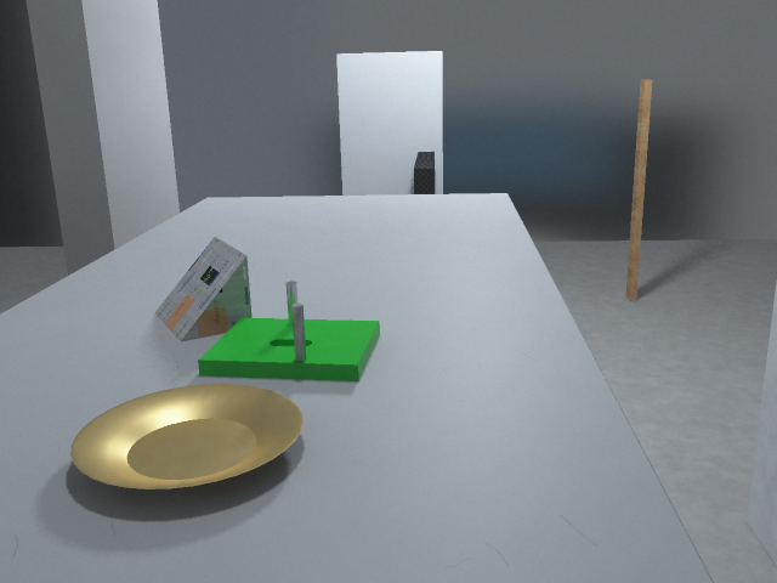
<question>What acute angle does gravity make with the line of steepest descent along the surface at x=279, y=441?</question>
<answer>about 68°</answer>
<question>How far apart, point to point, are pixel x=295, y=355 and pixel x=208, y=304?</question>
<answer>about 16 centimeters</answer>
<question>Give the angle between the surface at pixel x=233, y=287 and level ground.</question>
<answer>about 89°</answer>
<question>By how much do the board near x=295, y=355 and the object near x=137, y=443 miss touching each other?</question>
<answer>about 6 centimeters</answer>
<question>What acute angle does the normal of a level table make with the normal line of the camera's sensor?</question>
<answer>about 73°</answer>
